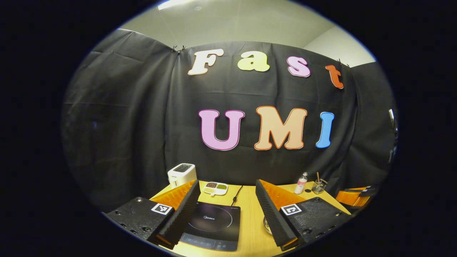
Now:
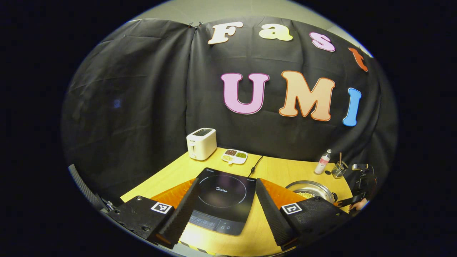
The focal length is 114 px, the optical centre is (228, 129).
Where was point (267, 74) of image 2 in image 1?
[243, 110]
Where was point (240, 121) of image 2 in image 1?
[218, 156]
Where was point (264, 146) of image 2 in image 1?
[242, 177]
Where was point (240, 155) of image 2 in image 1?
[220, 187]
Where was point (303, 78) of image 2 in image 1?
[276, 112]
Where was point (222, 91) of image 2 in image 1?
[200, 128]
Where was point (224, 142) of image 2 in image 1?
[204, 175]
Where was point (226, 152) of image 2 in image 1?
[207, 184]
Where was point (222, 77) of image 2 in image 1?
[200, 113]
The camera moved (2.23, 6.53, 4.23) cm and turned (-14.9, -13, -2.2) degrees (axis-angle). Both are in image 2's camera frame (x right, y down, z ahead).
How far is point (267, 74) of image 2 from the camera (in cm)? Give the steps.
Match in image 1: (243, 110)
Lens distortion: too large to triangulate
Depth by eye ≈ 57.3 cm
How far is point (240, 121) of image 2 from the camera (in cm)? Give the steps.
Match in image 1: (218, 156)
Lens distortion: small
Corrected for the turn = (218, 156) rotated by (14.9, 13, 2.2) degrees = (244, 126)
Disparity in y = 126 − 121 = 5 px, too small to triangulate
Depth by eye ≈ 72.2 cm
